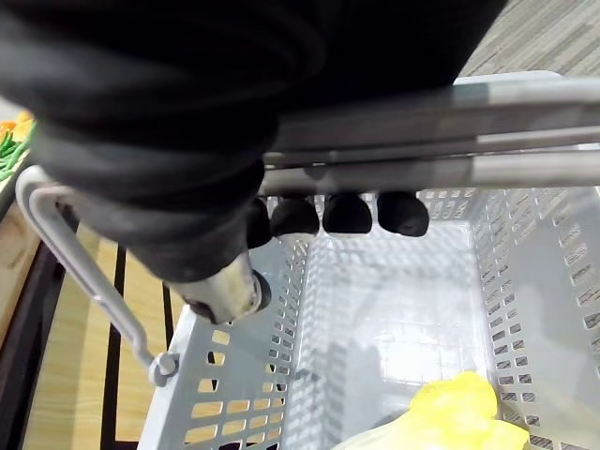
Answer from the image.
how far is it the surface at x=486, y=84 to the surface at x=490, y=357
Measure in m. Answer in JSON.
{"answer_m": 0.316}
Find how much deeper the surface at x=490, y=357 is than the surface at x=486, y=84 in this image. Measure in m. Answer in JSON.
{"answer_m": 0.224}
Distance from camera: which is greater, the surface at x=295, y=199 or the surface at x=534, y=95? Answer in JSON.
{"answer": "surface at x=295, y=199"}
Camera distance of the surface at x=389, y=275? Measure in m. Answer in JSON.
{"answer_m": 0.358}
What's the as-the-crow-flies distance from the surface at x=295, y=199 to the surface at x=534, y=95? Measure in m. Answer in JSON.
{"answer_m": 0.069}
